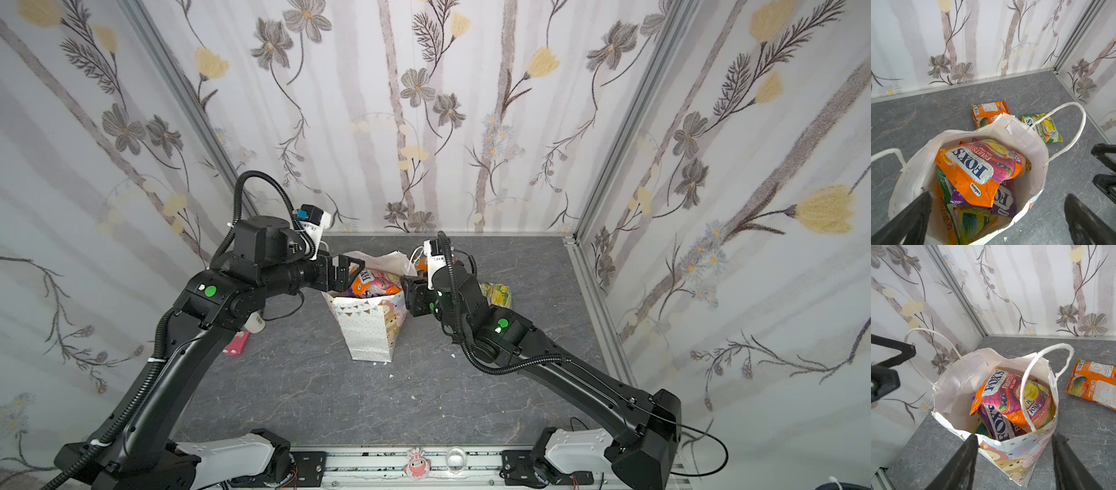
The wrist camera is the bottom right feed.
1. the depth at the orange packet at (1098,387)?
39.3cm.
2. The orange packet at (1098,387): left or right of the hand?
Right.
